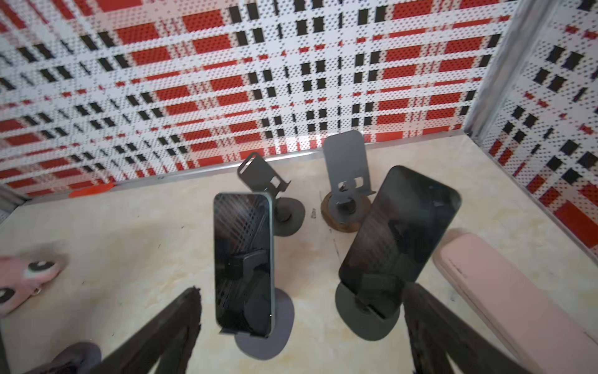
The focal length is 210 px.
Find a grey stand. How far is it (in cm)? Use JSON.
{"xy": [258, 175], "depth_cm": 34.4}
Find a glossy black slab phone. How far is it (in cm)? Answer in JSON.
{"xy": [416, 205], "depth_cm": 21.2}
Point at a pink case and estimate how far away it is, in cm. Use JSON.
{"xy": [499, 279], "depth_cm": 26.2}
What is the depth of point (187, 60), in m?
0.396
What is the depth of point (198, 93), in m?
0.442
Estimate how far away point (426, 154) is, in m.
0.461
